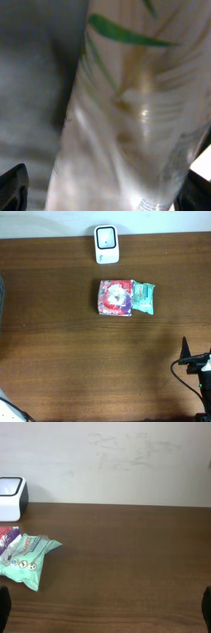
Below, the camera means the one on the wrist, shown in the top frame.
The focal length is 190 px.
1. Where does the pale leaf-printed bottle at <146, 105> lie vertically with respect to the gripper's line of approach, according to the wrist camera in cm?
3.6 cm up
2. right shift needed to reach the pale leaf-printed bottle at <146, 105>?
yes
